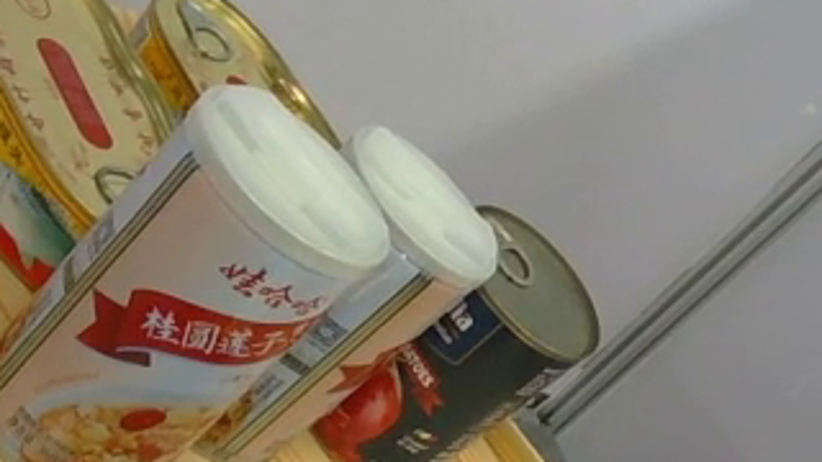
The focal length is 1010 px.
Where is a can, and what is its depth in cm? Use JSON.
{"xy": [235, 239], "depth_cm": 25.7}
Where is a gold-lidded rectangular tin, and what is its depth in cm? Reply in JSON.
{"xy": [193, 39], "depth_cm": 43.9}
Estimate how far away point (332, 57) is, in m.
0.67
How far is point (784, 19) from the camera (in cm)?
83.5
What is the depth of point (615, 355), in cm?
114.6
